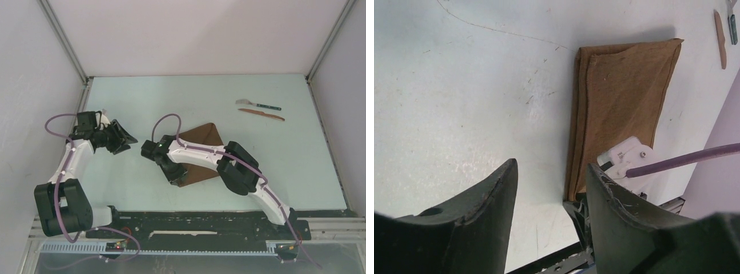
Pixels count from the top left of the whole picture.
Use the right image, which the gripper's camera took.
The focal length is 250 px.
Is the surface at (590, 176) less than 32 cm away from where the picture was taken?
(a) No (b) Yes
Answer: b
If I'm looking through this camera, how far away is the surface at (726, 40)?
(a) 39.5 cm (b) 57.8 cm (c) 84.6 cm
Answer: b
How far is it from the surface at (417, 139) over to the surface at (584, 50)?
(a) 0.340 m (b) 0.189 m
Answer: b
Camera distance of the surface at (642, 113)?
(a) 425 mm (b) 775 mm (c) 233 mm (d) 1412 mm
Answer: a
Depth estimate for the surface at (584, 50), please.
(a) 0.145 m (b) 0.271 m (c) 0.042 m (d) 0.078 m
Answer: b
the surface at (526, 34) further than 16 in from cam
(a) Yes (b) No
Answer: b
